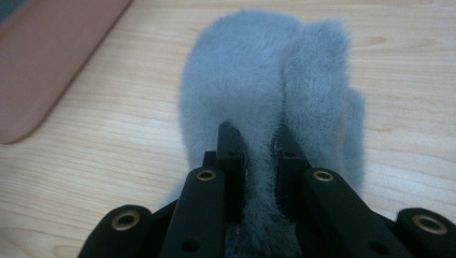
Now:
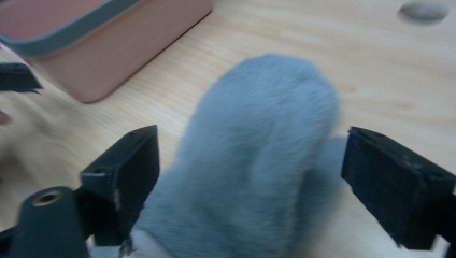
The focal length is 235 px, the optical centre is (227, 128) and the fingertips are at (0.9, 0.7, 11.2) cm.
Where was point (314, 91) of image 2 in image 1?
[320, 29]
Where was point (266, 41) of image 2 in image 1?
[214, 11]
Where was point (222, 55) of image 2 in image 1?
[169, 38]
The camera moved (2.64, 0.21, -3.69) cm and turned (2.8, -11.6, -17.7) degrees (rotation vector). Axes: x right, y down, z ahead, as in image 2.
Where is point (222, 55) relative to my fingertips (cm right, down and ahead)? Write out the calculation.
Match in image 1: (169, 38)
Lens distortion: small
Without the rotation = (169, 38) rotated by (-2.8, 11.6, 17.7) degrees = (245, 47)
Shift in x = 245 - 222 = 23 px
Pixels from centre = 245 - 227 = 18 px
Depth = (focal length * move right - pixels from centre * move ahead) / shift = (235 * 2.64 - 18 * (-3.69)) / 23 = (620.4 - (-66.42)) / 23 = 686.82 / 23 = 29.9 cm
Right of the camera ≈ -0.7 cm
Down from the camera ≈ -9.4 cm
Offset = (right, down, depth) - fingertips = (-0.7, -9.4, 29.9) - (0.9, 0.7, 11.2) = (-1.6, -10.1, 18.7) cm
Would the fingertips close on that exact spot? no
